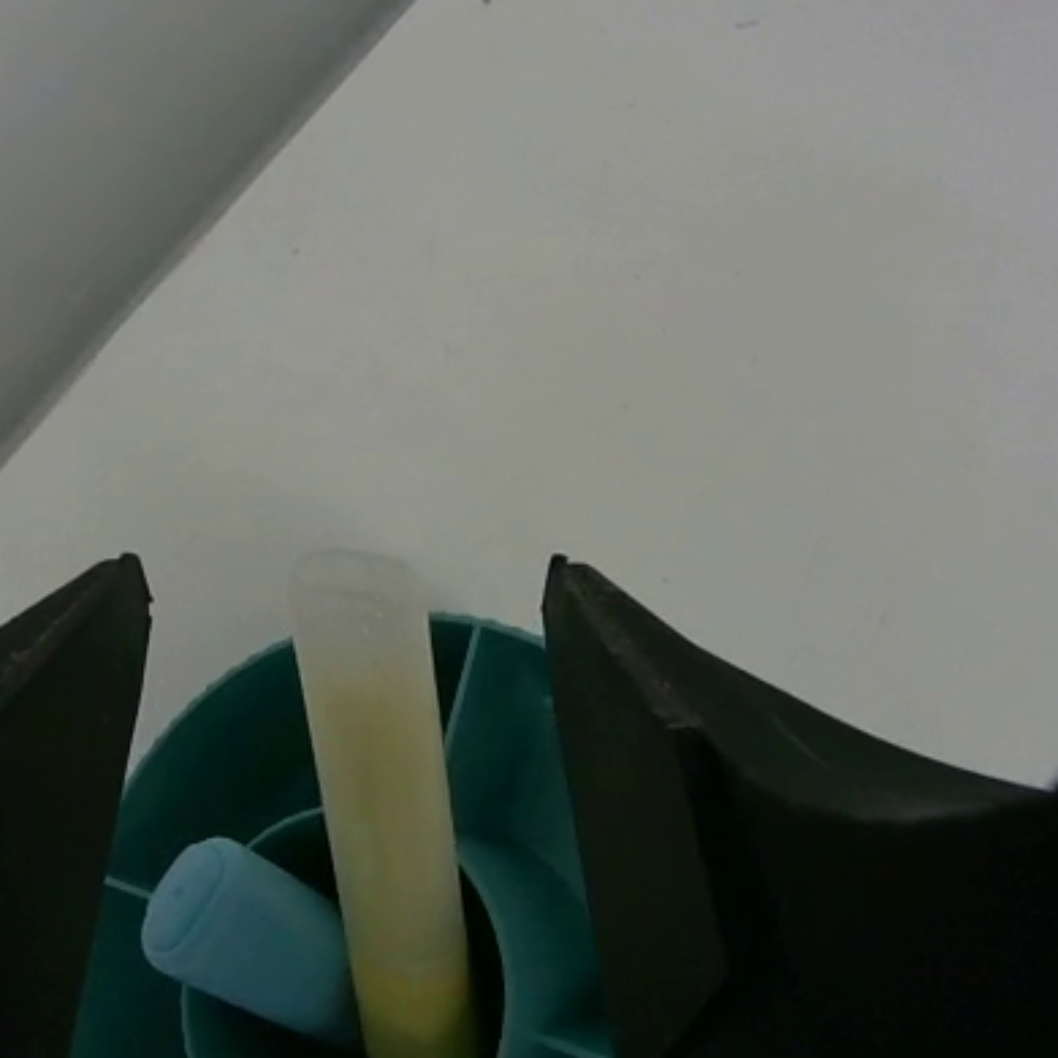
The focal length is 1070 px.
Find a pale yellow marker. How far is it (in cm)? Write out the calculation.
Location: (364, 655)
Edges: (330, 836), (451, 821)
Size in the image = √((451 − 330)² + (836 − 821)²) = 122 px
True size ≈ 2.1 cm
Depth = focal length × true size ÷ size in the image = 1070 × 2.1 ÷ 122 = 18.4 cm
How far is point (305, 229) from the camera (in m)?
0.414
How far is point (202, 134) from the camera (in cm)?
52.0
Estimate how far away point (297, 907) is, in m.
0.187
